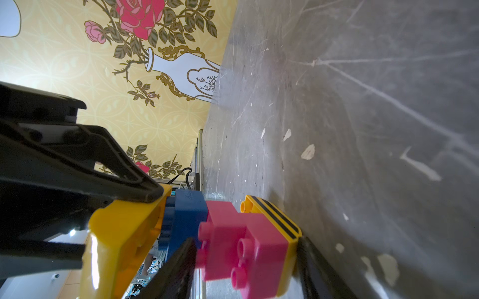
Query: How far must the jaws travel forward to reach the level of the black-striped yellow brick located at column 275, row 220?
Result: 0.006 m.
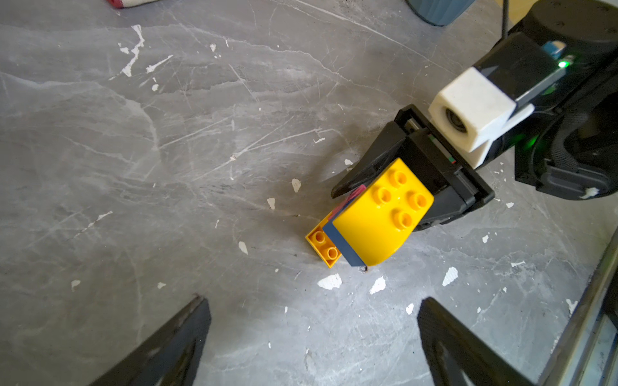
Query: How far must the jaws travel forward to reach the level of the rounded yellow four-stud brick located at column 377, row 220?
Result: 0.040 m.
